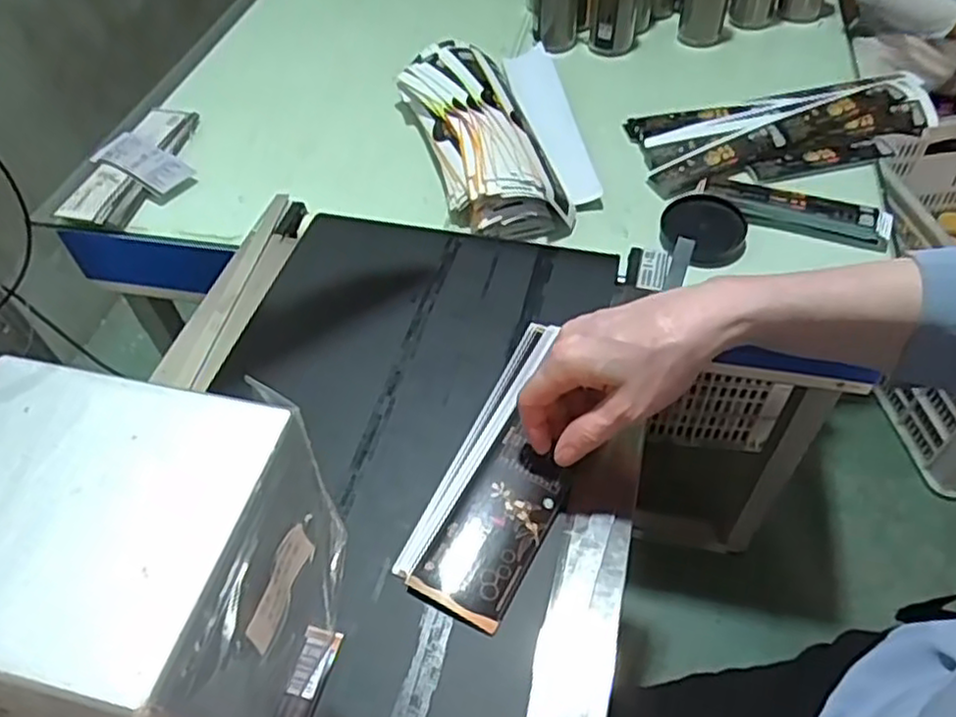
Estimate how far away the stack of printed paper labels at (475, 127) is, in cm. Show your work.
Endpoints: (424, 48), (529, 239)
Physical size ≈ 27.3 cm
Size in pixels = sqrt((529 - 424)^2 + (239 - 48)^2) = 218 px
Focal length ≈ 710 px
Distance = focal length * physical size / size in pixels = 710 * 27.3 / 218 = 88.9 cm
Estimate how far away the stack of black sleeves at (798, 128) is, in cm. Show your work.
Endpoints: (645, 160), (936, 112)
Physical size ≈ 37.9 cm
Size in pixels = sqrt((936 - 645)^2 + (160 - 112)^2) = 295 px
Distance = focal length * physical size / size in pixels = 710 * 37.9 / 295 = 91.2 cm
